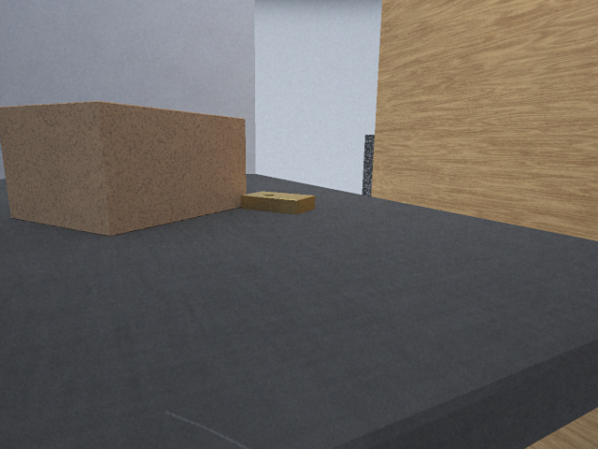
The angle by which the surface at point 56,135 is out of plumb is 0 deg.
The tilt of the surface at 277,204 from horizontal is 90 deg.
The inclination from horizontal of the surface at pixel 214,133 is 90 deg.
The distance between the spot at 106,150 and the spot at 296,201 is 17.0 cm.
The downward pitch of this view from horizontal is 12 deg.
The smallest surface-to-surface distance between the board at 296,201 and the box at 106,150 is 0.4 cm.
